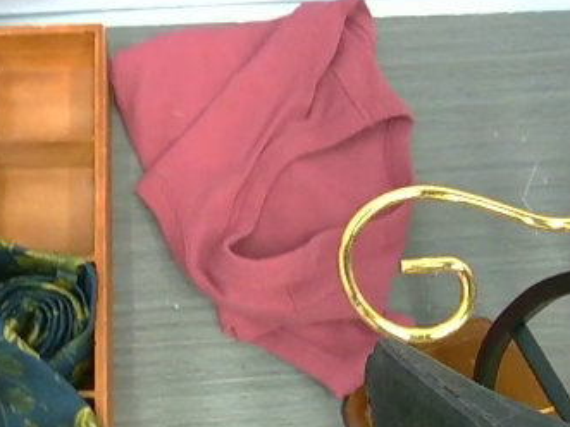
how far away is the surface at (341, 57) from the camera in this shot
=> 523 mm
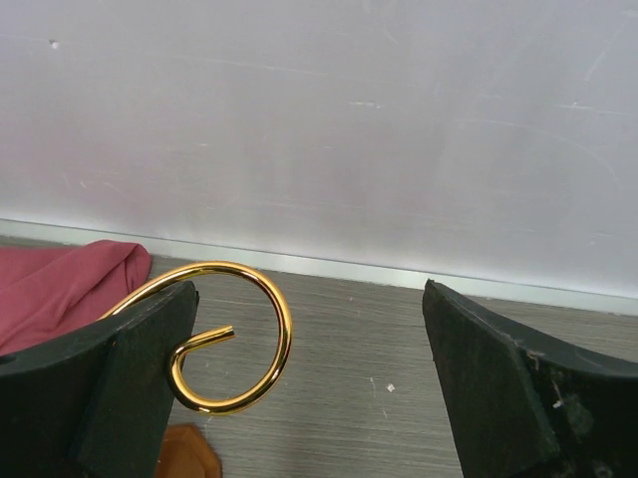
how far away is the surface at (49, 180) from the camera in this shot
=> 375 mm
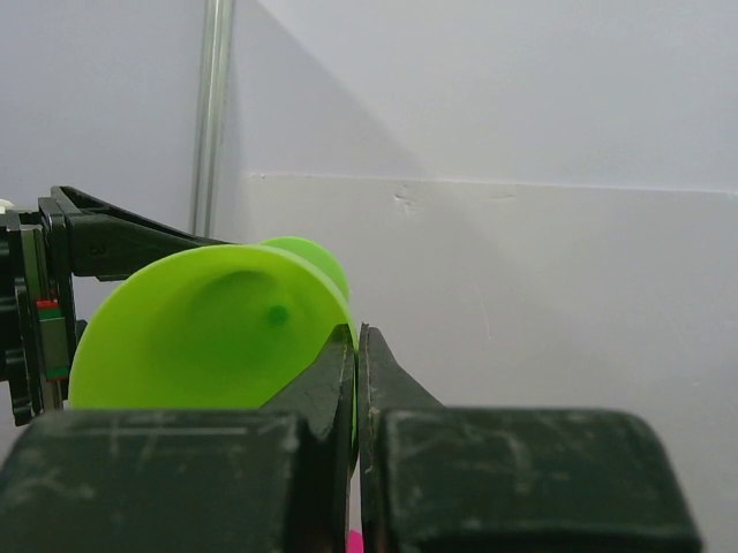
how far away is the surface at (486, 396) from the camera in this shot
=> 497 mm
